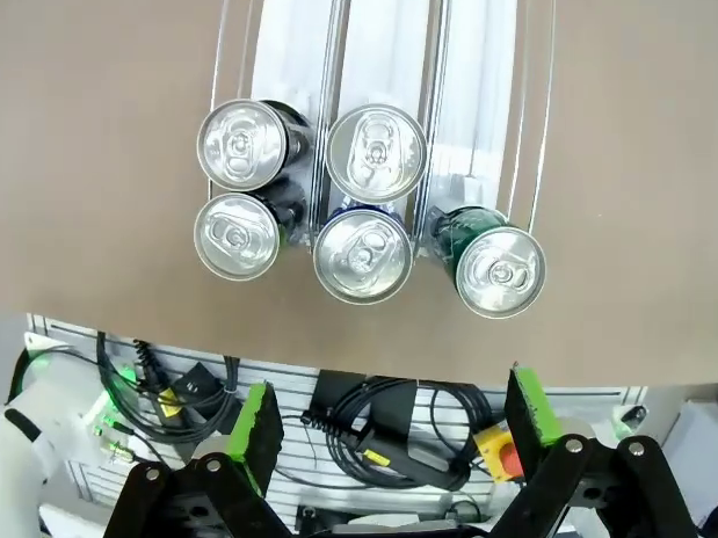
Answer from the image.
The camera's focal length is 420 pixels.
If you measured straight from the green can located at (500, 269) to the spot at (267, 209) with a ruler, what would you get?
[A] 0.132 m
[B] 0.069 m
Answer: A
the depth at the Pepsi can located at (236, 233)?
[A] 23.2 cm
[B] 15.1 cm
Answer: A
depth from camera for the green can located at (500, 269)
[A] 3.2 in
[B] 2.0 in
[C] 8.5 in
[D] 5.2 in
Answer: C
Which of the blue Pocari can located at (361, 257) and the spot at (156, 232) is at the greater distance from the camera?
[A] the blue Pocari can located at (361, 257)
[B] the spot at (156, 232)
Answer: B
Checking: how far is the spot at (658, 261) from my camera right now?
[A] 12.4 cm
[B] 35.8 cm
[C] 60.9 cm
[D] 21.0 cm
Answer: B
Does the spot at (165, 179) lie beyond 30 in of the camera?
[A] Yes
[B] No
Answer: B
